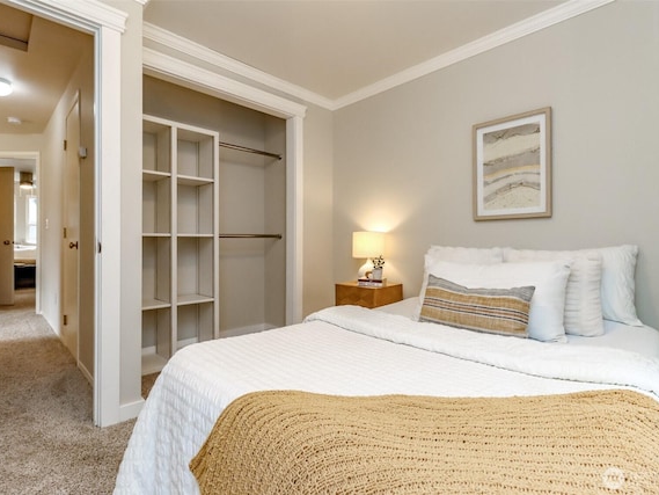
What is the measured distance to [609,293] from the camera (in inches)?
75.8

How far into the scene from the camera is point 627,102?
6.79 feet

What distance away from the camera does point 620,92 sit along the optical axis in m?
2.09

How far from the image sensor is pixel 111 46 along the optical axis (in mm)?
2099

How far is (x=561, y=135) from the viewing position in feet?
7.60

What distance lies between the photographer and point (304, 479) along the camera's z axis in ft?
2.37

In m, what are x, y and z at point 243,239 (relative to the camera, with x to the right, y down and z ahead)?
(-0.92, -0.09, 3.99)

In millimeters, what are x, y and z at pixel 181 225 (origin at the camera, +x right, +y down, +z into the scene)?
(-1396, -208, 3504)

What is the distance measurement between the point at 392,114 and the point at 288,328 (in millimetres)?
2334

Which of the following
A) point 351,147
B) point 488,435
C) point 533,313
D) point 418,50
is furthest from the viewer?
point 351,147

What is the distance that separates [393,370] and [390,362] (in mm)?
80

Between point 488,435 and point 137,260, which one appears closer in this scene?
point 488,435

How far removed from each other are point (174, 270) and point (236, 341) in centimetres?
163

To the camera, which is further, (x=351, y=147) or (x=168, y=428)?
(x=351, y=147)

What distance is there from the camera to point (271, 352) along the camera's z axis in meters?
1.41

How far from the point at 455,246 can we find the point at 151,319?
273cm

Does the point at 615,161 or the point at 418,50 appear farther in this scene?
the point at 418,50

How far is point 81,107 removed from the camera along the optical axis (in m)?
2.93

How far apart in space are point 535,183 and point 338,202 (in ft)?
6.24

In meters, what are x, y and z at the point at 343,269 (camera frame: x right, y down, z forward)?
(0.15, 0.23, 3.79)

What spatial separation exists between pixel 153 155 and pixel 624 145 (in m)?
3.49

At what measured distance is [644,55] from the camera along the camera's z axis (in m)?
2.01

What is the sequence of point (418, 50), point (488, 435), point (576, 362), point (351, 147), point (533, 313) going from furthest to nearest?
point (351, 147), point (418, 50), point (533, 313), point (576, 362), point (488, 435)
